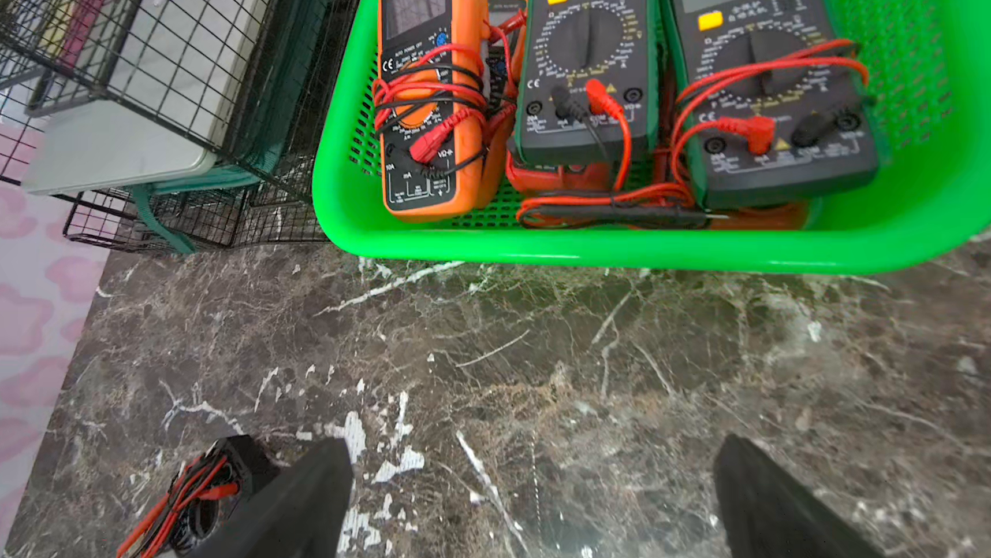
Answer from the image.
one word, left or right: which side of the orange meter @ column 431, row 83 is the green basket @ column 581, row 252 on in the picture?
Answer: right
The dark-green meter @ column 586, row 41: which way does the orange meter @ column 431, row 83 have to move to get there, right or left?
Answer: right
The green basket @ column 581, row 252 is the goal: which vertical direction on screen gets the orange meter @ column 431, row 83 there?
Answer: down
With the green basket @ column 581, row 252 as the fixed target, is the dark-green meter @ column 586, row 41 moved down or up in the image?
Answer: down
So if the arm pushes the gripper 30 centimeters forward, do the fingertips end up past the green basket @ column 581, row 252 or not?
Answer: yes
